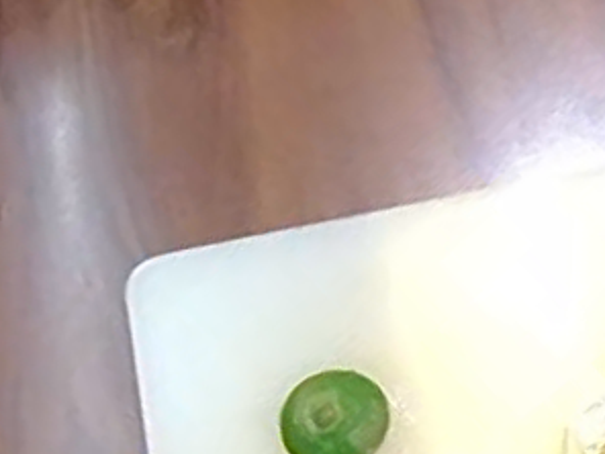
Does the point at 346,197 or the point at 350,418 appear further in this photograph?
the point at 346,197

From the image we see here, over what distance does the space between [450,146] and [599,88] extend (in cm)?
6.5

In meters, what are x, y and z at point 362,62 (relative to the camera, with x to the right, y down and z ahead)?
(0.025, -0.069, 0.489)

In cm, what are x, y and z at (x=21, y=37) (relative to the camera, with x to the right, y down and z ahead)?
(-11.8, -8.0, 50.2)

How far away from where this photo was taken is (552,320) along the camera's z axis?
0.423m

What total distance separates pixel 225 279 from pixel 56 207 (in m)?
0.080

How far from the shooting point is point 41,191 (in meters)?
0.476

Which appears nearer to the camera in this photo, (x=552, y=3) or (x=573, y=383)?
(x=573, y=383)

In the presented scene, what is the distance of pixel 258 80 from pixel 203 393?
13.8 cm

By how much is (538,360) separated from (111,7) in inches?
9.27

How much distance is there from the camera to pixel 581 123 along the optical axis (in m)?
0.458

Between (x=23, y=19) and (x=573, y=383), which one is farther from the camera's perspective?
(x=23, y=19)

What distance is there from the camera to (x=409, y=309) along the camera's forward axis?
43.0cm

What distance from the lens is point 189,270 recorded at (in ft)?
1.464

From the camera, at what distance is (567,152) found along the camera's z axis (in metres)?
0.453

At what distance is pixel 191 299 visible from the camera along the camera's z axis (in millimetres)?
442

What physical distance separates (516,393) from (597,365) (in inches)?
1.22

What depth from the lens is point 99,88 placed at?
491mm

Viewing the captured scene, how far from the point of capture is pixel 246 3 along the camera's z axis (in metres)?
0.504

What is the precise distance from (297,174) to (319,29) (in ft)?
0.226

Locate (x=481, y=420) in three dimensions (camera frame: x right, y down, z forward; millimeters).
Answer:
(64, 69, 415)
